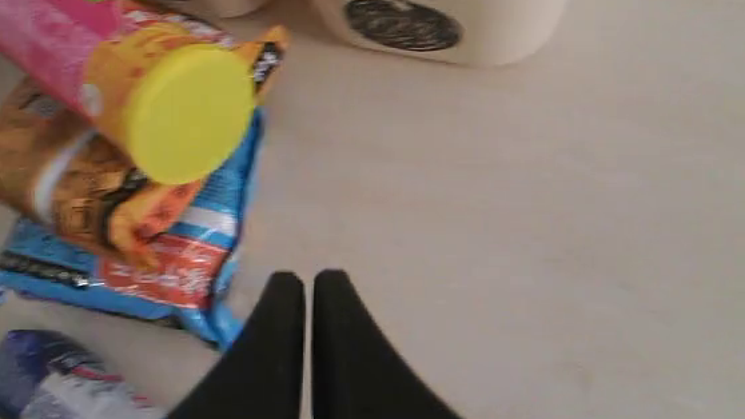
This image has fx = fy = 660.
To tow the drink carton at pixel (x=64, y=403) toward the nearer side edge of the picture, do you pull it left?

yes

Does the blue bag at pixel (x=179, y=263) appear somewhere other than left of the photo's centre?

no

